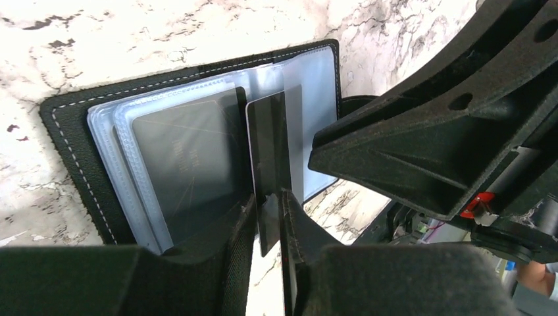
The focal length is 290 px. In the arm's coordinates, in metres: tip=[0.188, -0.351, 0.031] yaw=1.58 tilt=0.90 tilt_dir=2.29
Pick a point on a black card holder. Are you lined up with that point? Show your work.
Black card holder: pixel (64, 108)
Where the gripper would land if it went straight down: (243, 185)
Gap right in the image ≈ -0.075 m
Gap up in the image ≈ 0.054 m
Image right, in the arm's axes = (cos(yaw), sin(yaw)) = (cos(1.58), sin(1.58)) = (-0.009, 1.000)
Image up, in the arm's axes = (-sin(yaw), cos(yaw)) = (-1.000, -0.009)
Move = gap right × image right + gap up × image up = -0.075 × (-0.009, 1.000) + 0.054 × (-1.000, -0.009) = (-0.053, -0.075) m
Goal = tip + move = (0.188, -0.351) + (-0.053, -0.075) = (0.135, -0.426) m
Length of the move = √((-0.053)² + (-0.075)²) = 0.092 m
Lined up (within 0.02 m)? 0.092 ≥ 0.02, so no
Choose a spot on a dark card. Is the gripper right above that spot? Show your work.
Dark card: pixel (191, 135)
Where the gripper would land if it went straight down: (243, 185)
Gap right in the image ≈ -0.035 m
Gap up in the image ≈ 0.038 m
Image right, in the arm's axes = (cos(yaw), sin(yaw)) = (cos(1.58), sin(1.58)) = (-0.009, 1.000)
Image up, in the arm's axes = (-sin(yaw), cos(yaw)) = (-1.000, -0.009)
Move = gap right × image right + gap up × image up = -0.035 × (-0.009, 1.000) + 0.038 × (-1.000, -0.009) = (-0.038, -0.035) m
Goal = tip + move = (0.188, -0.351) + (-0.038, -0.035) = (0.150, -0.386) m
Length of the move = √((-0.038)² + (-0.035)²) = 0.052 m
Lined up (within 0.02 m)? 0.052 ≥ 0.02, so no
